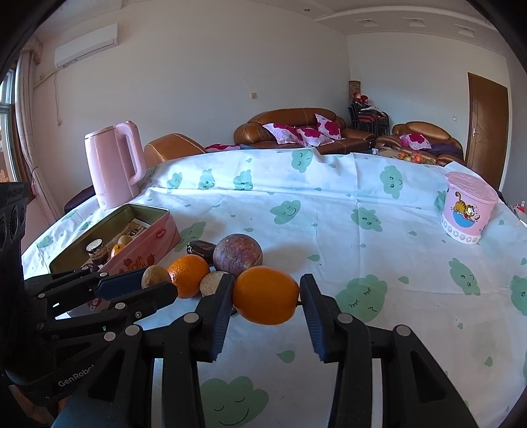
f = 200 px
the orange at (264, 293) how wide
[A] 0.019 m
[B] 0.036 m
B
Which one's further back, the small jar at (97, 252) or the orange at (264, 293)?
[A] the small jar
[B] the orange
A
